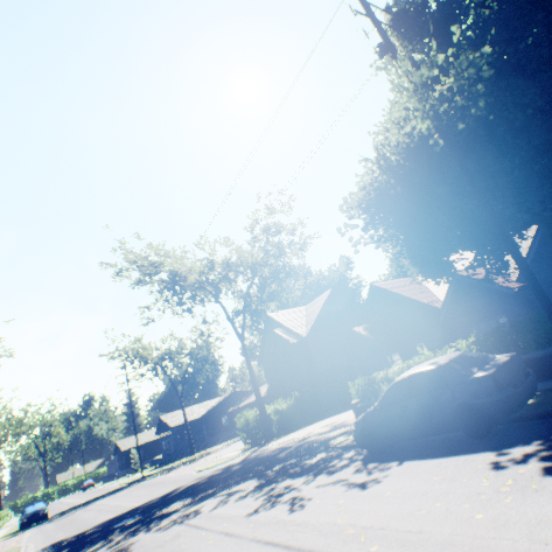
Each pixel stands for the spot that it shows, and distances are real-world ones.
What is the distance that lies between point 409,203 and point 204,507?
11224 millimetres

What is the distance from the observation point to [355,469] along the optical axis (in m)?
9.39

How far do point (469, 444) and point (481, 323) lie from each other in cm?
1523

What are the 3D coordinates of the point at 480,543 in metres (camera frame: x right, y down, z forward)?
(2.16, 2.77, 4.04)

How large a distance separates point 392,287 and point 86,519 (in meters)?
23.1

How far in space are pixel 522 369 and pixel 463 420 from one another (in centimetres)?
178

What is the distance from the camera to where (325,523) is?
21.5 feet

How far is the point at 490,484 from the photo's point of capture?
532 centimetres

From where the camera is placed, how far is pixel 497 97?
8.67 meters

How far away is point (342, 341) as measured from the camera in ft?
127

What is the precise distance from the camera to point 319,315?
38.4 meters

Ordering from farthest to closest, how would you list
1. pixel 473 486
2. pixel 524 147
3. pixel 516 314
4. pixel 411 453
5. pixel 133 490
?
pixel 133 490, pixel 516 314, pixel 524 147, pixel 411 453, pixel 473 486

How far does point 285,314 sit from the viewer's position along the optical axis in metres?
42.0

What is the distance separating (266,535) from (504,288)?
56.6ft

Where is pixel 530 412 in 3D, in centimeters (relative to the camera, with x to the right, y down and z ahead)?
(530, 280, 766)

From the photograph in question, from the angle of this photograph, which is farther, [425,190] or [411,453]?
[425,190]

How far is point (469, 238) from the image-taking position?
12.7m

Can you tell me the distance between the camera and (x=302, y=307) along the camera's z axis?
44348 millimetres

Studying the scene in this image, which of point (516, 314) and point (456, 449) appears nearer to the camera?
point (456, 449)

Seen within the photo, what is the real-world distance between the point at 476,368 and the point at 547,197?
4849 mm

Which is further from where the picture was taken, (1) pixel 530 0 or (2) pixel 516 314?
(2) pixel 516 314

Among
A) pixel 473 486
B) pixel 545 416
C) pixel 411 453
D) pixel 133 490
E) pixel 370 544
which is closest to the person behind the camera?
pixel 370 544

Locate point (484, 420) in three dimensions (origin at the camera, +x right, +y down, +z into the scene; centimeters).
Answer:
(429, 291, 762)
